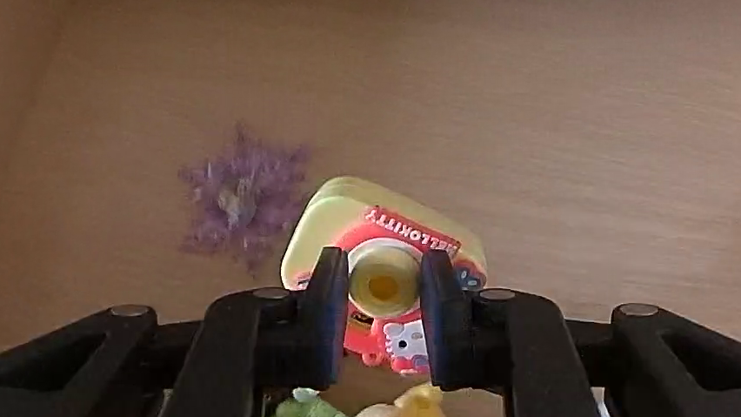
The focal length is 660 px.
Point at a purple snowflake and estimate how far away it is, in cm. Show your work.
Position in the image: (248, 192)
Edges: (217, 253), (262, 142)
Apparent size = sqrt((262 - 217)**2 + (253 - 142)**2) = 120 px
Actual size ~ 5.4 cm
Depth = focal length * actual size / apparent size = 660 * 5.4 / 120 = 29.7 cm
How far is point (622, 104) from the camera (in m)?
0.27
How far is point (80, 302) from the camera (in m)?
0.28
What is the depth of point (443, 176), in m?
0.28
